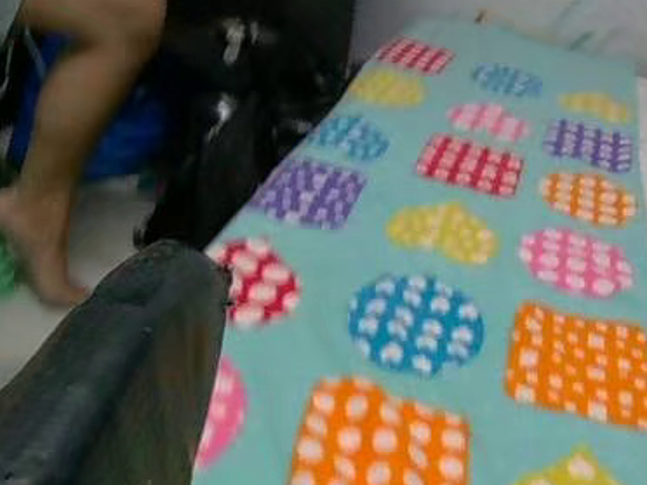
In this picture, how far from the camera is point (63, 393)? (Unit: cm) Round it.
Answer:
Estimated at 6 cm.
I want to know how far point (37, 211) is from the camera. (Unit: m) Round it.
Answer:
Around 1.10 m.
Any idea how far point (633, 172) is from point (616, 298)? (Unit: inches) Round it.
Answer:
Approximately 13 in.
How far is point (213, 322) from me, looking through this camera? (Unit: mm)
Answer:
97 mm, roughly.
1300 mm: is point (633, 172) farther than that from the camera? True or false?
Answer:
False.
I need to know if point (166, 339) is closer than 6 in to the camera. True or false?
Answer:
True.
